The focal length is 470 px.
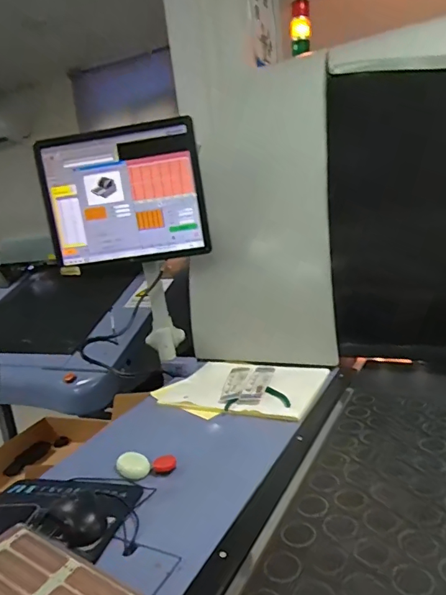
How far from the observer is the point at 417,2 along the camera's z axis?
4.887 ft

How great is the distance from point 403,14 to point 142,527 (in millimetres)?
1667

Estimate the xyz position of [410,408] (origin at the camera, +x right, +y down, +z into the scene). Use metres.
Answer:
(0.347, 0.205, 0.863)

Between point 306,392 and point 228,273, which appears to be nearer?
point 306,392

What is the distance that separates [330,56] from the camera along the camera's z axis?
4.255 feet

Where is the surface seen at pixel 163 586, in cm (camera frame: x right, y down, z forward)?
(-6.7, 32.4, 52.5)

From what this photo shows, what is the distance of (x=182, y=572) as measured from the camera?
21.38 inches

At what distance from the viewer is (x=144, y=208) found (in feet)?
3.621

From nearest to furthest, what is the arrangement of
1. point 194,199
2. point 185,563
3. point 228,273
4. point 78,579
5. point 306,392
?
point 78,579, point 185,563, point 306,392, point 194,199, point 228,273

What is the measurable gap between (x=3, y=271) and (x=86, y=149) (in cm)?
150.6

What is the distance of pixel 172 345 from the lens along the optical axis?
122.4cm

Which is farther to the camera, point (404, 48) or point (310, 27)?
point (310, 27)

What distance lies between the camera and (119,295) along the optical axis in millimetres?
2141

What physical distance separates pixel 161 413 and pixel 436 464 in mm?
560

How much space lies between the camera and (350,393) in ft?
3.094

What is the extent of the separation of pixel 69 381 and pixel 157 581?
128.0cm

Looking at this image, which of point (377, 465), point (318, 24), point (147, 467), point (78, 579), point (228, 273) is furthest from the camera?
point (318, 24)

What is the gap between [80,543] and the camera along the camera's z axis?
1.983ft

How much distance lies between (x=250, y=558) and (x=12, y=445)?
3.738 ft

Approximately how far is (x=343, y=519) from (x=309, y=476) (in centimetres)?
9.9

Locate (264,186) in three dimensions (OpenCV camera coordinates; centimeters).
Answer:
(12.2, -32.6, 136.6)

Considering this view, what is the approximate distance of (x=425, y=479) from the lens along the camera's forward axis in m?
0.654

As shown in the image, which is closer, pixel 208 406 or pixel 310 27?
pixel 208 406
